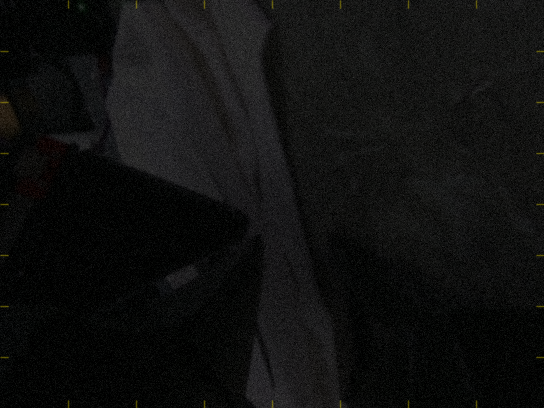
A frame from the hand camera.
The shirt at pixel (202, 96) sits 8.3 cm from the gripper's fingertips.
